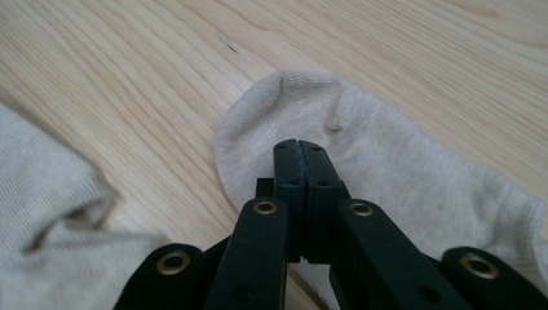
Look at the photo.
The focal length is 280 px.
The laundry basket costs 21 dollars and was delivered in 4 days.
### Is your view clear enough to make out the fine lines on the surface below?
Yes, the fine lines on the surface can be seen clearly.

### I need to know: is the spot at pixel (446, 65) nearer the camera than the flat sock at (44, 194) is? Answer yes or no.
No.

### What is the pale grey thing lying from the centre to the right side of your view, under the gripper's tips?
It looks like a sock.

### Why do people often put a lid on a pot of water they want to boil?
The lid keeps the heat in, so the water boils sooner.

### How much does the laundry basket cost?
The laundry basket costs 21 dollars.

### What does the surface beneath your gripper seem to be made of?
It seems to be made of light-coloured wood.

